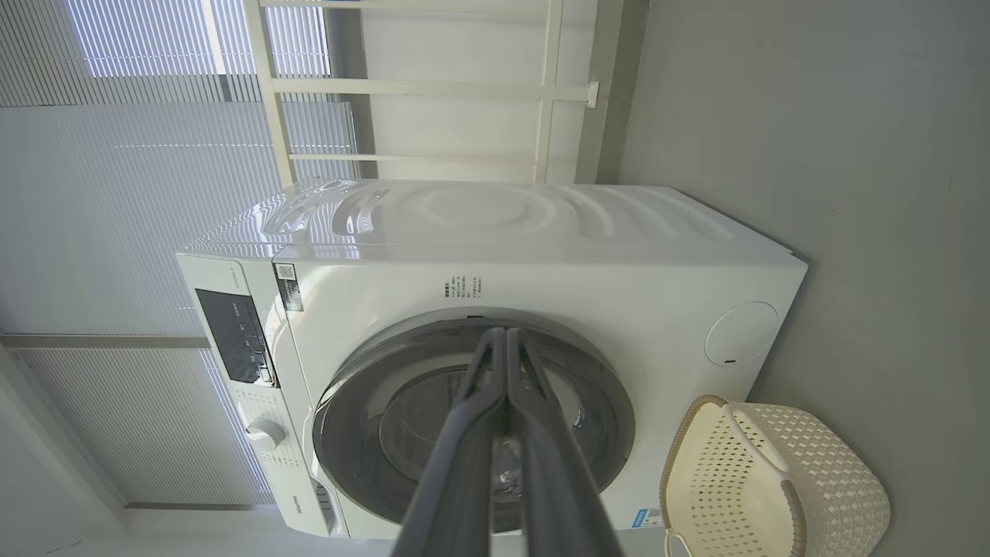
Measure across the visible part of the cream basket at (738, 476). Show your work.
Actual size ≈ 26.9 cm
Endpoints: (662, 476), (875, 476)
Apparent size = 875 - 662 = 213 px
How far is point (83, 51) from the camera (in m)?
1.004
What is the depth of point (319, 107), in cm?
106.1
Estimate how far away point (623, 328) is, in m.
0.491
